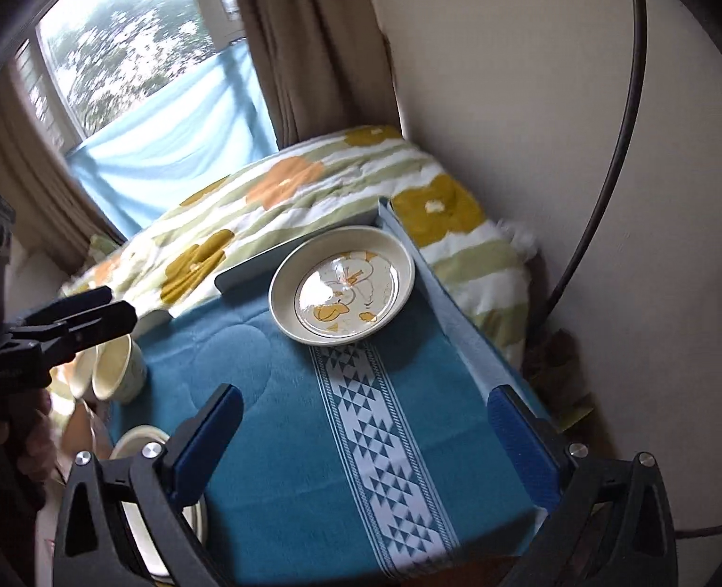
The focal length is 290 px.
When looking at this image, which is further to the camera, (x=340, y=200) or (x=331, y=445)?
(x=340, y=200)

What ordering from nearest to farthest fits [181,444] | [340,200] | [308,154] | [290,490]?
[181,444] < [290,490] < [340,200] < [308,154]

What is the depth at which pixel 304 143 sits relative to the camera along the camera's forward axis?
1.071m

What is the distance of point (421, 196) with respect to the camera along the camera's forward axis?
2.346ft

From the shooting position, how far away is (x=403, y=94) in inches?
41.88

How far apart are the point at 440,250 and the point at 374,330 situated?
1.190ft

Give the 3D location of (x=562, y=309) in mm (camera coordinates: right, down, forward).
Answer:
(544, 37, 647)

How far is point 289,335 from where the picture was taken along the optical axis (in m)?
0.309

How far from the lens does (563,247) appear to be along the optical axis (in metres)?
0.568

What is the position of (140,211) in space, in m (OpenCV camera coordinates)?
(-1.226, -0.472, 1.219)

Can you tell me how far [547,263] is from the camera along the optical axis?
65.3 cm

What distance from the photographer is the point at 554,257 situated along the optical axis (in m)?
0.616

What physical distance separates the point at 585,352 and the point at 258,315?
0.764 m

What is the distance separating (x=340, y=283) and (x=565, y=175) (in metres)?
0.537

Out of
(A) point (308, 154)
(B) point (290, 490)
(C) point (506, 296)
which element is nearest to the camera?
(B) point (290, 490)

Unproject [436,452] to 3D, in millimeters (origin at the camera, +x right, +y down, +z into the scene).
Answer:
(67, 140, 224)

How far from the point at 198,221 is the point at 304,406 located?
3.003 feet

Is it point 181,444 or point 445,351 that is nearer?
point 181,444

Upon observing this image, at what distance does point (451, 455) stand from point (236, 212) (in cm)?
93.1

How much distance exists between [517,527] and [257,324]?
0.376 meters

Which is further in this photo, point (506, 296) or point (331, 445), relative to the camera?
point (506, 296)

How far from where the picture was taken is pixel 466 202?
0.648m

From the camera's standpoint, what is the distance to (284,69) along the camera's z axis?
3.002ft
